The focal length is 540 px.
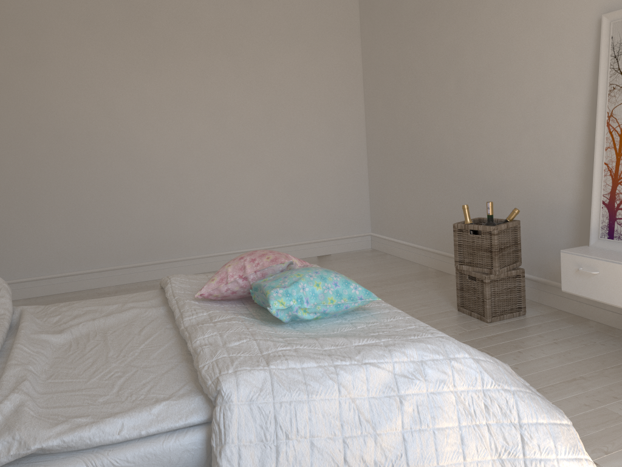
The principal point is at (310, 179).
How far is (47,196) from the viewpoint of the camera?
13.7ft

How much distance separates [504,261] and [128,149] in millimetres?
2998

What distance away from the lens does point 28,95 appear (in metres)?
4.09

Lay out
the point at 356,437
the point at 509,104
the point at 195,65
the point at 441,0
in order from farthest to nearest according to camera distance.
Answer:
the point at 195,65 → the point at 441,0 → the point at 509,104 → the point at 356,437

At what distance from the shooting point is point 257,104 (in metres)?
4.77

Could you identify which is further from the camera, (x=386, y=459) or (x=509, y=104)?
(x=509, y=104)

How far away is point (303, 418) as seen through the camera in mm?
1191

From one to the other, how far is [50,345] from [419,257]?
331 centimetres

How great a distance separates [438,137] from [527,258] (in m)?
1.17

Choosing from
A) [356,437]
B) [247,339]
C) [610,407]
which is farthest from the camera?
[610,407]

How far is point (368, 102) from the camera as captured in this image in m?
5.09

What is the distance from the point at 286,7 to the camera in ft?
15.9

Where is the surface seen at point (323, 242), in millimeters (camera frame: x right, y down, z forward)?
(117, 591, 5046)

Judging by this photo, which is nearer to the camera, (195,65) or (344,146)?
(195,65)

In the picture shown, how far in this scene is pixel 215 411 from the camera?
1161mm

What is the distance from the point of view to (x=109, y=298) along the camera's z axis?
216 cm

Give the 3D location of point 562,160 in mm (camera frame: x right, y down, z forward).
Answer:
(1423, -109, 3035)

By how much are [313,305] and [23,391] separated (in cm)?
78

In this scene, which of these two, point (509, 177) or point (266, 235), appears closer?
point (509, 177)

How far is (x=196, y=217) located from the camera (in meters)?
4.60

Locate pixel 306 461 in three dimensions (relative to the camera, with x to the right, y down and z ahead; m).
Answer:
(-0.01, 0.61, 1.16)

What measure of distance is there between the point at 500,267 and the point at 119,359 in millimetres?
2201

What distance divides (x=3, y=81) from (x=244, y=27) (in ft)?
6.38
